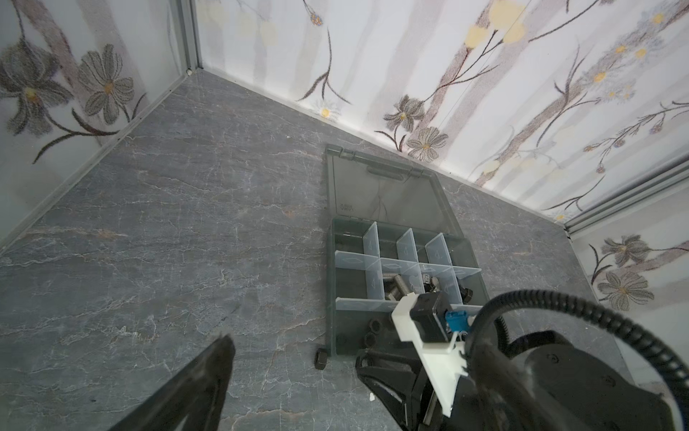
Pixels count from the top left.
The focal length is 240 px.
### camera distance: the point at (497, 366) less than the point at (204, 198)? True or false?
true

### Along the viewing direction, how far away is the point at (519, 56)? Report lengths in mm.
approx. 495 millimetres

### I need the actual distance from the point at (607, 374) to the point at (519, 56), not the on-screen one. Report lengths in mm.
approx. 555 millimetres

### Would the point at (571, 97) be farther from the viewpoint than the point at (141, 65)? True or false?
true

